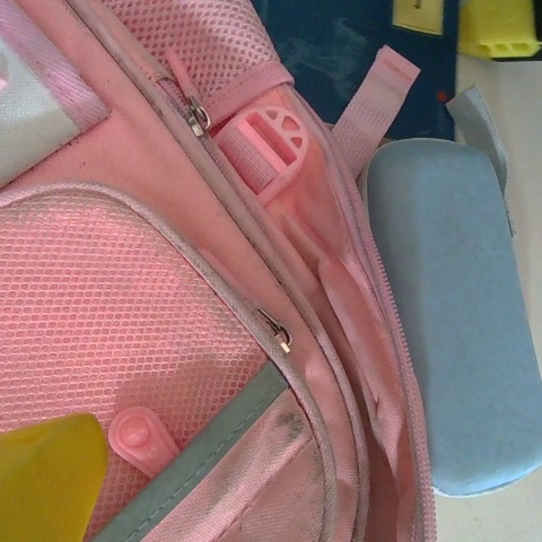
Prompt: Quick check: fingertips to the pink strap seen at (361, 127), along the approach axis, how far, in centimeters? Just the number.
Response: 19.1

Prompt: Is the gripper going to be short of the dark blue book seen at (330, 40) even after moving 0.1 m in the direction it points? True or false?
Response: true

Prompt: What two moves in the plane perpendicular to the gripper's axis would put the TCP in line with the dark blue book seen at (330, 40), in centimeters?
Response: right 0.3, then up 8.1

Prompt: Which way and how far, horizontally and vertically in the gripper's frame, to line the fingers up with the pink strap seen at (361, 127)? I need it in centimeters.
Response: right 2.1, then up 3.7

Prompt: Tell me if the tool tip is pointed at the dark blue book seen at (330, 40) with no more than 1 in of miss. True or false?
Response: false

